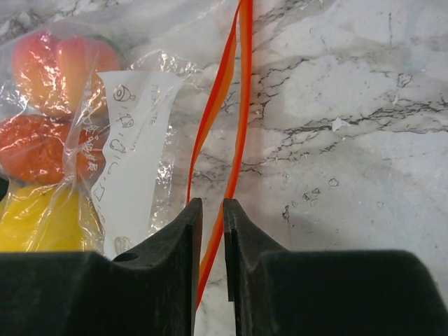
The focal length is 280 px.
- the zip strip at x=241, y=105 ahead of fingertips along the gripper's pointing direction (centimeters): 9
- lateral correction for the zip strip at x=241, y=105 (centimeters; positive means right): 2
